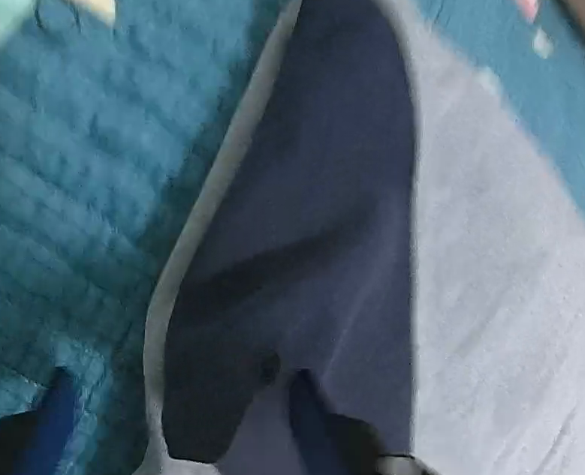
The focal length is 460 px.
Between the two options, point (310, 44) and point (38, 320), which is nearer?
point (38, 320)

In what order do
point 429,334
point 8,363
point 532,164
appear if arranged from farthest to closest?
point 532,164
point 429,334
point 8,363

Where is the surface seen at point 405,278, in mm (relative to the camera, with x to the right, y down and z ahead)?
(43, 15, 172)

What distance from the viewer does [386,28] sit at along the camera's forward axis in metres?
0.174

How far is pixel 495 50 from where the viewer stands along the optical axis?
0.257 meters

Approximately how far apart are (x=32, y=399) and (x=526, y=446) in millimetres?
271

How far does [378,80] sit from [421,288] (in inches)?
3.29

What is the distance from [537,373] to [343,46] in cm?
21.4

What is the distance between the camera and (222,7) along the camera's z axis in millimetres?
159

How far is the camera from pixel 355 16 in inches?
6.69

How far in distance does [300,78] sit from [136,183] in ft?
0.231

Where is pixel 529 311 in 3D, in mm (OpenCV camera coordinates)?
(138, 39, 237)

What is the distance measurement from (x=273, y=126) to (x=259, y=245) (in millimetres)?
42

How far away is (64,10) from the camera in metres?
0.126

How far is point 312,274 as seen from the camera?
0.145m

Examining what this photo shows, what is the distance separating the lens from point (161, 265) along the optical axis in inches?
5.52

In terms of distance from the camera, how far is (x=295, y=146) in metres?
0.155

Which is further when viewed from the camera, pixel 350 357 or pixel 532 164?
pixel 532 164

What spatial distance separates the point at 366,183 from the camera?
0.164 m

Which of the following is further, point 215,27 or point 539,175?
point 539,175

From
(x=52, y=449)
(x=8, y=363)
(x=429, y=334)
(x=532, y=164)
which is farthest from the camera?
(x=532, y=164)

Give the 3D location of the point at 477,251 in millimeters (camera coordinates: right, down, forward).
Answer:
(89, 5, 207)

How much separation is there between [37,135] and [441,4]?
225 millimetres
